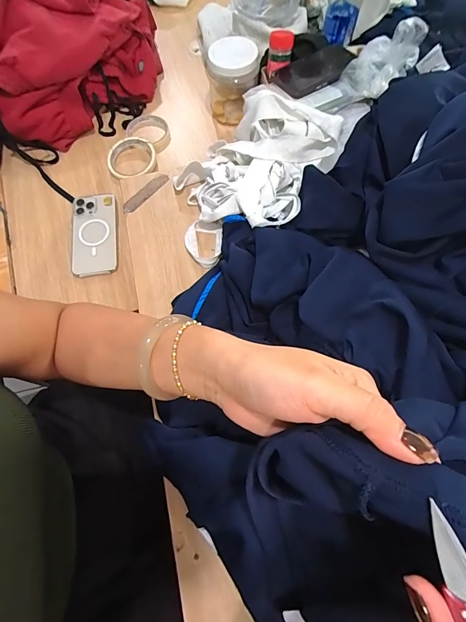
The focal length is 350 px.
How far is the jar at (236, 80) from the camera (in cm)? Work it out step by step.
Endpoints: (233, 35), (233, 126)
Physical size: about 18.1 cm
Size in the image = 126 - 35 = 91 px
Distance from the camera = focal length * physical size / size in the image = 350 * 18.1 / 91 = 69.6 cm
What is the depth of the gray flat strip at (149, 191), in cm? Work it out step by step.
Endpoints: (123, 212), (166, 175)
Physical size: about 9.9 cm
Size in the image = sqrt((166 - 123)^2 + (212 - 175)^2) = 57 px
Distance from the camera = focal length * physical size / size in the image = 350 * 9.9 / 57 = 60.8 cm
